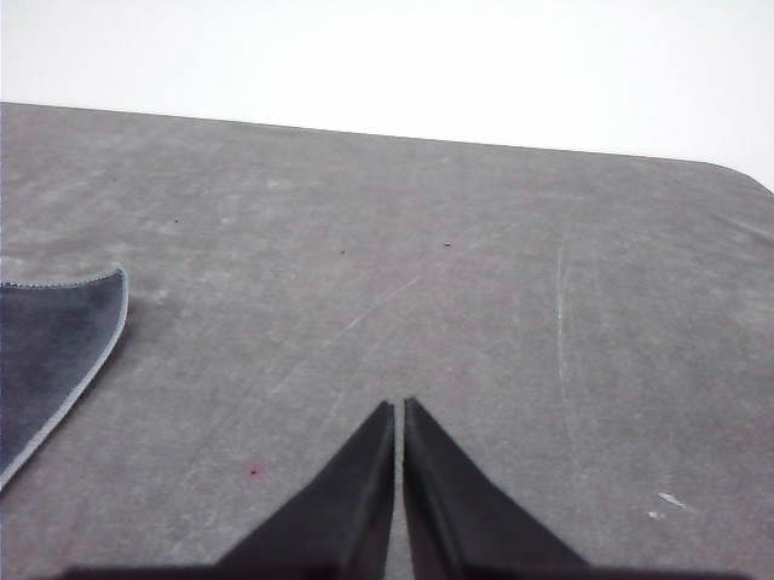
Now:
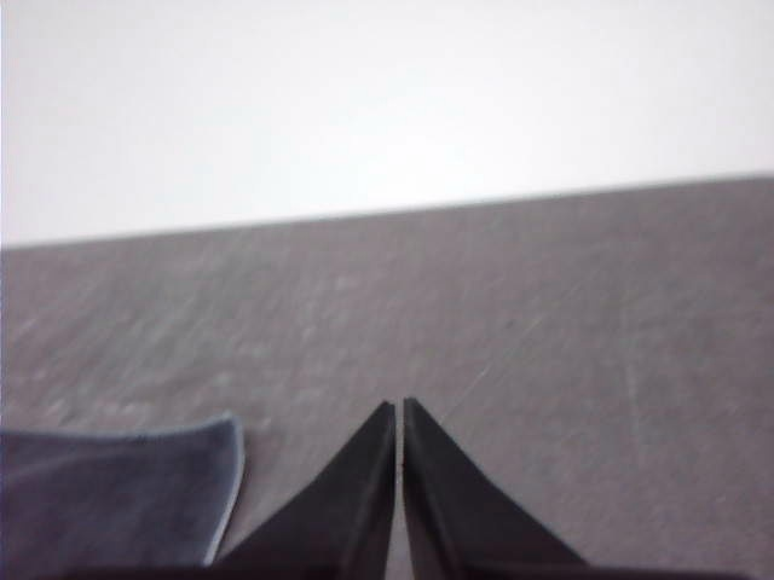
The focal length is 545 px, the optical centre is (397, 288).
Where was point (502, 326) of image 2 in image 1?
[438, 245]
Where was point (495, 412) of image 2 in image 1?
[419, 316]
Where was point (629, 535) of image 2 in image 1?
[542, 436]
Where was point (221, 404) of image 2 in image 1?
[112, 270]
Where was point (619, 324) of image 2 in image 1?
[555, 259]
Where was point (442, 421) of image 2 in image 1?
[361, 316]
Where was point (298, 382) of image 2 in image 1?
[206, 262]
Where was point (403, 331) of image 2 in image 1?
[332, 234]
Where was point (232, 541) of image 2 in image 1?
[98, 398]
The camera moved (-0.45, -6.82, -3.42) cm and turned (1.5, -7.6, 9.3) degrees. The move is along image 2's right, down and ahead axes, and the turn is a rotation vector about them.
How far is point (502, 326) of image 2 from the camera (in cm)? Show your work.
Same point in image 1: (438, 245)
Lens distortion: small
With the camera's turn undone = (438, 245) rotated by (-1.5, 7.6, -9.3) degrees = (505, 247)
Parallax in y = 247 - 326 = -79 px
Pixels from centre = 247 - 288 = -41 px
Depth = (focal length × move down - pixels from centre × move ahead) / parallax = (545 × (-6.82) - (-41) × (-3.42)) / (-79) = (-3716.9 - 140.22) / (-79) = -3857.12 / (-79) = 48.8 cm
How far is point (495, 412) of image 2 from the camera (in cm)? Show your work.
Same point in image 1: (419, 316)
Lens distortion: small
With the camera's turn undone = (419, 316) rotated by (-1.5, 7.6, -9.3) degrees = (498, 321)
Parallax in y = 321 - 412 = -91 px
Pixels from centre = 321 - 288 = 33 px
Depth = (focal length × move down - pixels from centre × move ahead) / parallax = (545 × (-6.82) - 33 × (-3.42)) / (-91) = (-3716.9 - (-112.86)) / (-91) = -3604.04 / (-91) = 39.6 cm
